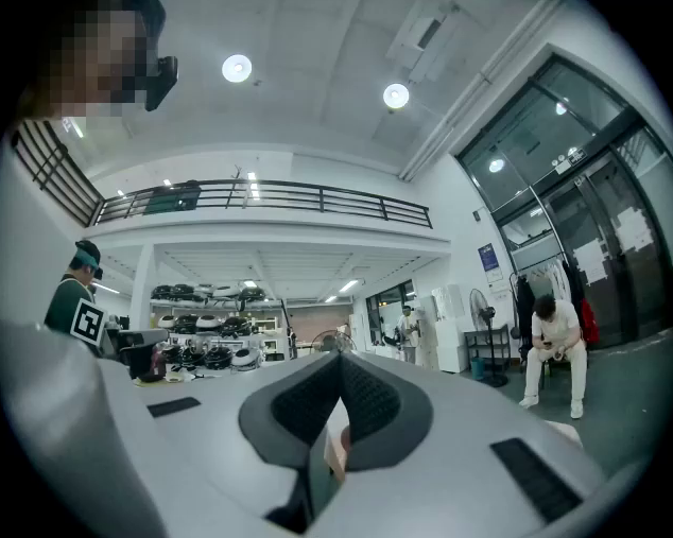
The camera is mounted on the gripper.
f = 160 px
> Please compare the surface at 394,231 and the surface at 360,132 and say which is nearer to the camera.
the surface at 394,231
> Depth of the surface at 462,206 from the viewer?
roughly 2.95 meters
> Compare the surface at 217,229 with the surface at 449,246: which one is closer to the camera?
the surface at 217,229
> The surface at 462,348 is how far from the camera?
roughly 2.46 meters
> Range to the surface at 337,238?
roughly 2.51 meters
